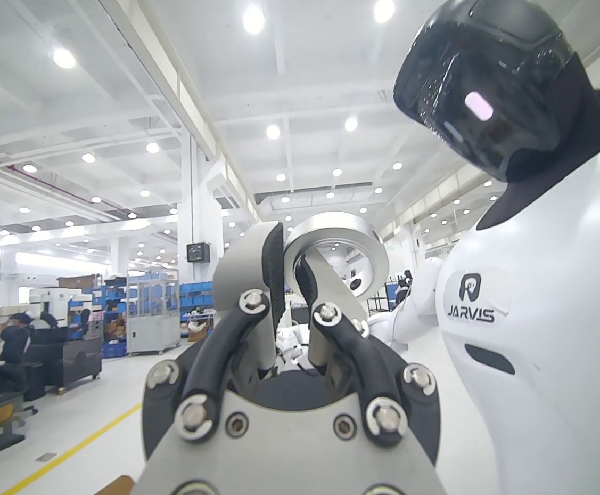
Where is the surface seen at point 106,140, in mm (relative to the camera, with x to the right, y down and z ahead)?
(-4524, -2497, 5615)

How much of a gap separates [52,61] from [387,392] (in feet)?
22.919

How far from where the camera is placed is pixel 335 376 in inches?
3.35

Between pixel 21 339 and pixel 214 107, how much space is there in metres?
5.531

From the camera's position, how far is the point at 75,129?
5.299m

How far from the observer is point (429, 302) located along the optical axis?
0.498 m

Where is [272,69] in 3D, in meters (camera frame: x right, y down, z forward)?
(-0.566, -3.653, 5.117)

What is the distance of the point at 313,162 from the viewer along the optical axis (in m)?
7.860

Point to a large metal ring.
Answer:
(363, 251)

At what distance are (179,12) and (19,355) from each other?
5.538m

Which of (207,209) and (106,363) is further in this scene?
(207,209)

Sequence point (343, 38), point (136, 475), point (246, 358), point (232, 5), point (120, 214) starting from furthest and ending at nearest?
point (120, 214), point (343, 38), point (232, 5), point (136, 475), point (246, 358)

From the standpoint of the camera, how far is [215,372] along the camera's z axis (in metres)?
0.071

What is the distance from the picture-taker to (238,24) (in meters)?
4.327

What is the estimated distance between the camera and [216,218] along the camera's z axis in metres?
7.171

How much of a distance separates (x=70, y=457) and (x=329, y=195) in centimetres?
877.7

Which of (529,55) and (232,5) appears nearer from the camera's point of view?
(529,55)

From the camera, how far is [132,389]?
11.304 ft
